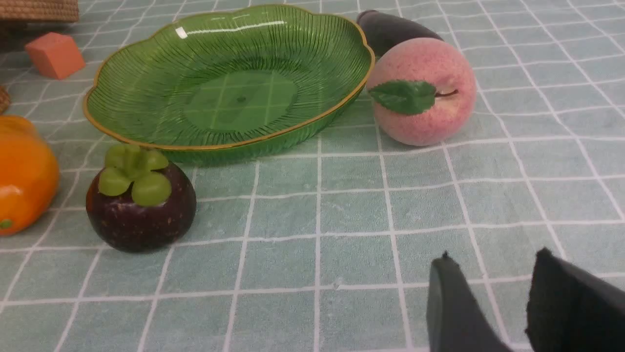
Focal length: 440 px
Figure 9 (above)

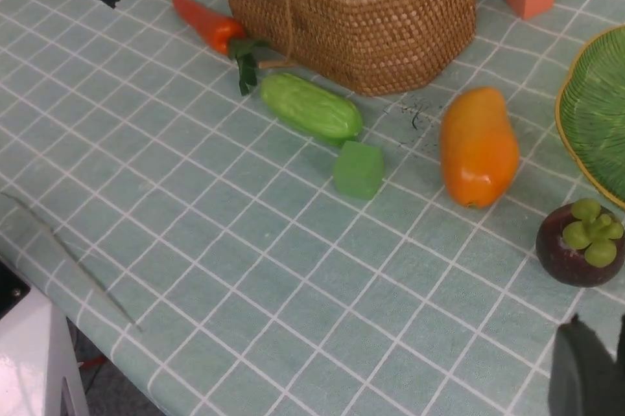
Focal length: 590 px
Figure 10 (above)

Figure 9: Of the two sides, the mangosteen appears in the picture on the left.
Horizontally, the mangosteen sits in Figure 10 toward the right.
